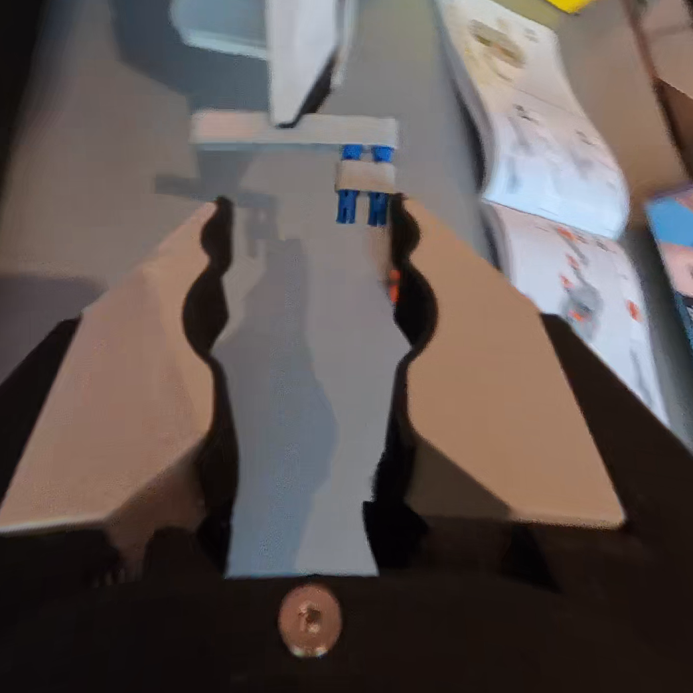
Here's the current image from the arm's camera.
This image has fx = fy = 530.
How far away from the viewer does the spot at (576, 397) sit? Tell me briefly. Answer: Depth: 8.2 cm.
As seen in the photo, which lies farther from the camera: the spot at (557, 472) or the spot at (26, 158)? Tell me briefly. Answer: the spot at (26, 158)
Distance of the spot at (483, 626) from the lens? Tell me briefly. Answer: Its depth is about 5.6 cm.
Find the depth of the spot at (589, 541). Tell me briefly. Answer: Roughly 6.7 cm from the viewpoint.
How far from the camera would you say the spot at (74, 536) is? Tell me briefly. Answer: The spot at (74, 536) sits about 6.5 cm away.
